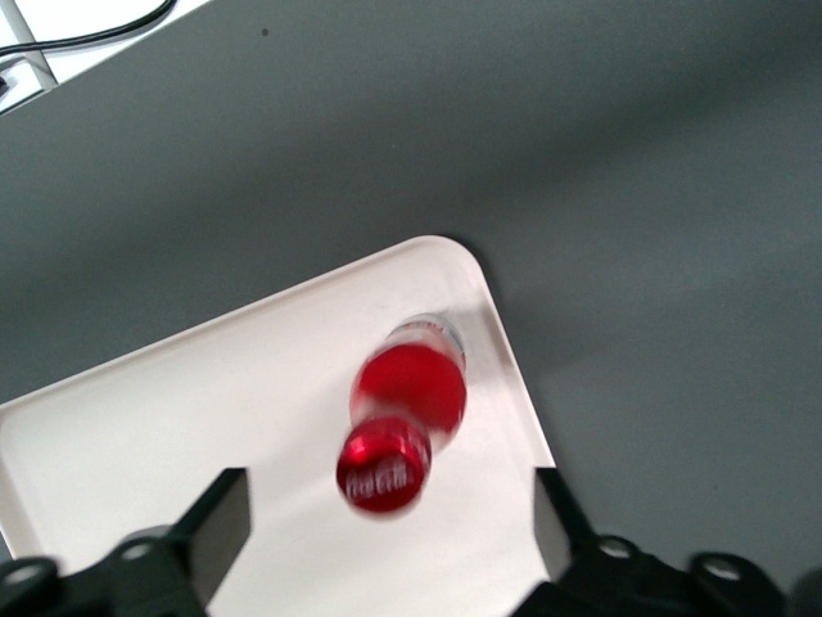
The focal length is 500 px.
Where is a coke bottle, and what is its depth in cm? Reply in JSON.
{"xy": [401, 431], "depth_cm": 15.7}
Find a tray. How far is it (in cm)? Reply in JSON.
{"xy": [193, 424], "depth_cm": 33.5}
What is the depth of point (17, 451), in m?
0.345
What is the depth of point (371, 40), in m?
0.308
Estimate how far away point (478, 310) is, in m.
0.316
